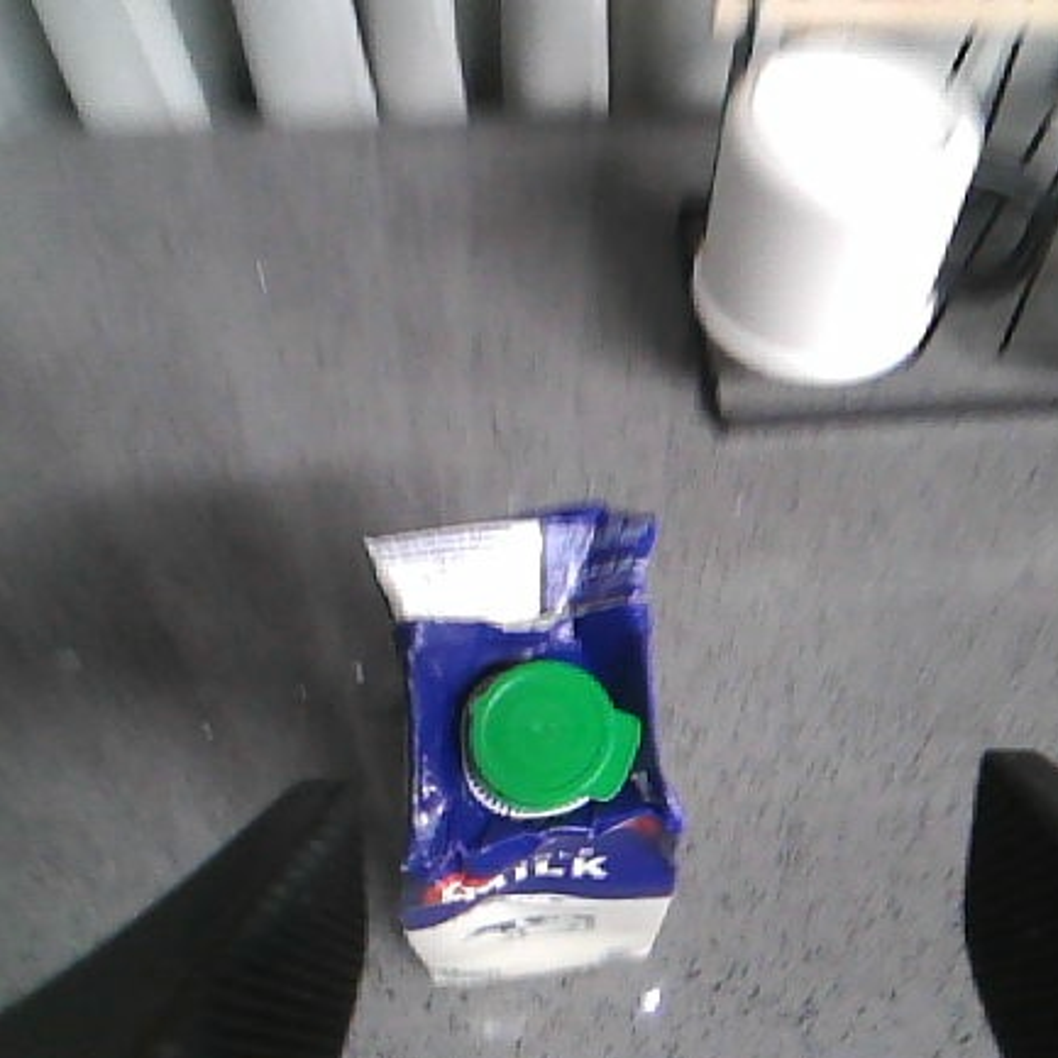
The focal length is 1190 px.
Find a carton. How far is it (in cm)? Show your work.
Position in the image: (533, 746)
Opposite edges: (410, 754), (655, 733)
Size in the image = sqrt((655 - 410)^2 + (754 - 733)^2) = 246 px
Real size: about 5.2 cm
Distance = focal length * real size / size in the image = 1190 * 5.2 / 246 = 25.2 cm
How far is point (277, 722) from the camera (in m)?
0.44
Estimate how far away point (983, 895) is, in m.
0.11
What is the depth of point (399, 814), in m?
0.43
